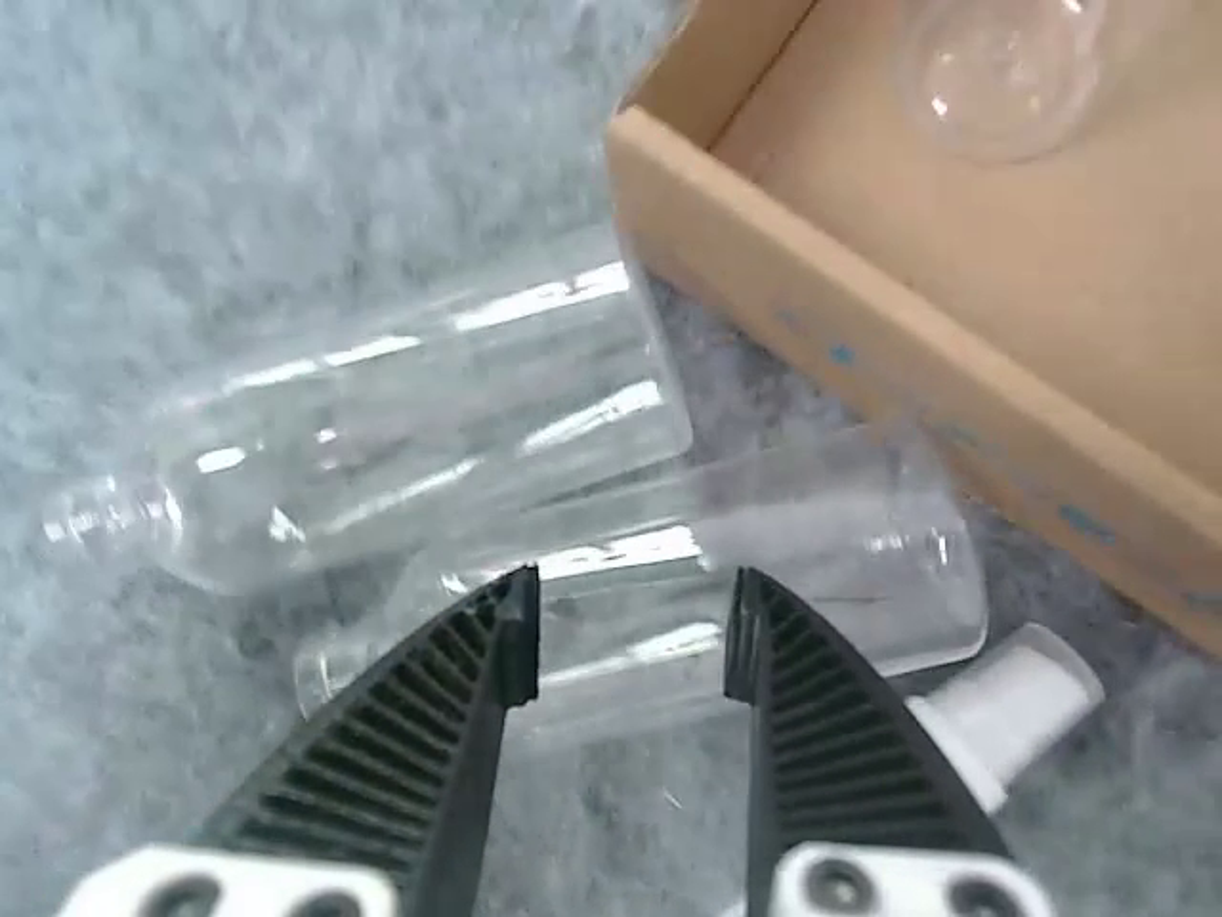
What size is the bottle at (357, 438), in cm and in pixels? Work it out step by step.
Physical size ~ 13.2 cm
Edges: (55, 546), (658, 332)
Size in pixels = sqrt((658 - 55)**2 + (546 - 332)**2) = 640 px
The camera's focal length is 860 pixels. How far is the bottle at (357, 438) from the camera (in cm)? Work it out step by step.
Depth = focal length * physical size / size in pixels = 860 * 13.2 / 640 = 17.7 cm
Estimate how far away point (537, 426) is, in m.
0.17
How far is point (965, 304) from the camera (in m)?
0.17
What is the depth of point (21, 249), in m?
0.19
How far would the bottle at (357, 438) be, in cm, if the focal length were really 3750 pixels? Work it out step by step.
Depth = focal length * physical size / size in pixels = 3750 * 13.2 / 640 = 77.3 cm
